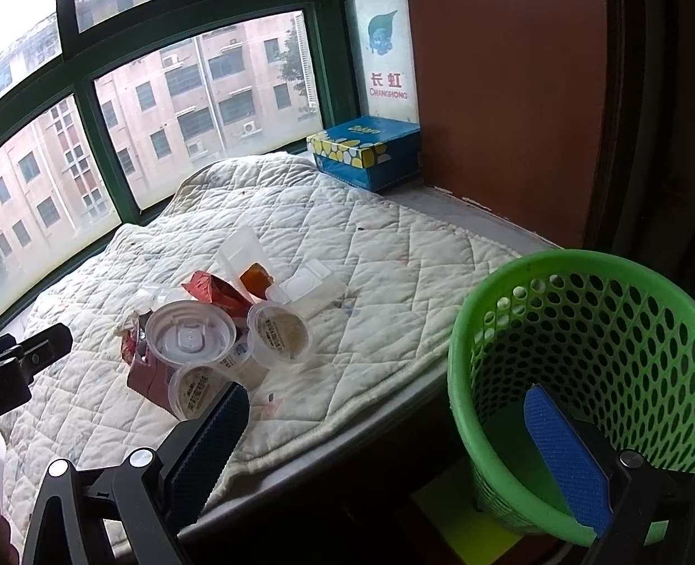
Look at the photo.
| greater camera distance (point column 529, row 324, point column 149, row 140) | Point column 149, row 140. |
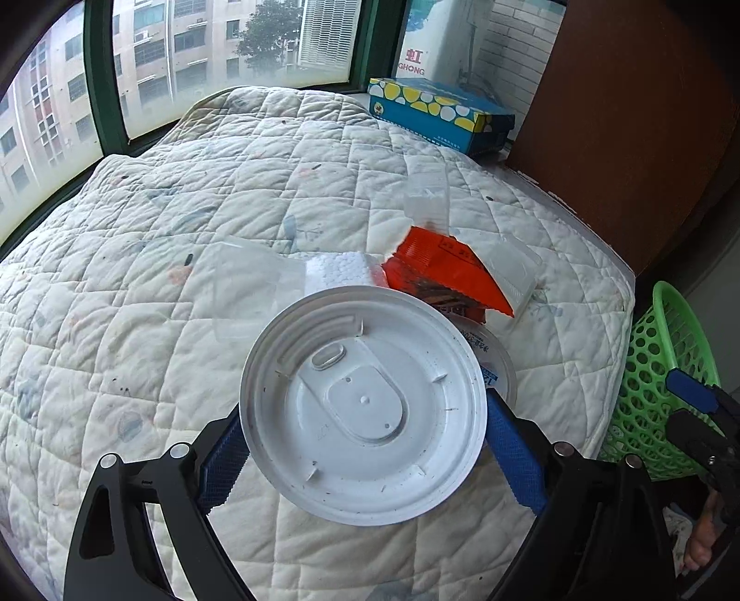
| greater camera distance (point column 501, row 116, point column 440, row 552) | Point column 501, row 116. |
